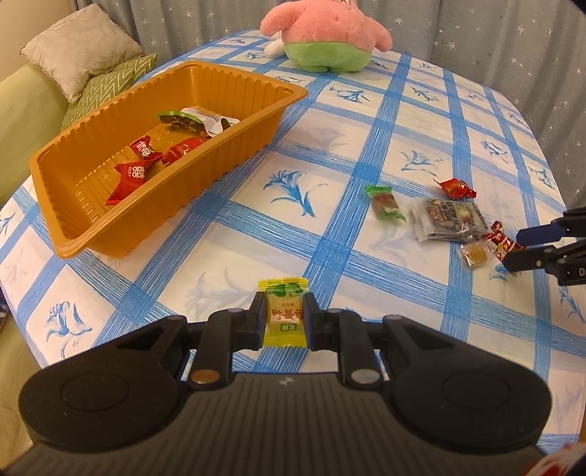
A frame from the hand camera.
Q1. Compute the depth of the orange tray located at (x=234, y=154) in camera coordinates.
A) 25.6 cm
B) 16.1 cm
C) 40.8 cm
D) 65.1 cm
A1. A) 25.6 cm

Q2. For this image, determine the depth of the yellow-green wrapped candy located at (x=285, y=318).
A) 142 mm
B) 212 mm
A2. A) 142 mm

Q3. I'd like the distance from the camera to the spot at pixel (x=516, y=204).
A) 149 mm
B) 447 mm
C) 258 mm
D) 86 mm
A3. C) 258 mm

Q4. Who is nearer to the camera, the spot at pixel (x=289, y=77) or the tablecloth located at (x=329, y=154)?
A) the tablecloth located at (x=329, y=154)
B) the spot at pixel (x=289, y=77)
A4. A) the tablecloth located at (x=329, y=154)

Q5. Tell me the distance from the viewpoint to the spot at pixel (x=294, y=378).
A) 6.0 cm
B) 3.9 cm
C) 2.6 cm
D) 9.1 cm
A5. A) 6.0 cm

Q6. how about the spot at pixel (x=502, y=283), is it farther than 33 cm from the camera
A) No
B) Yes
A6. A) No

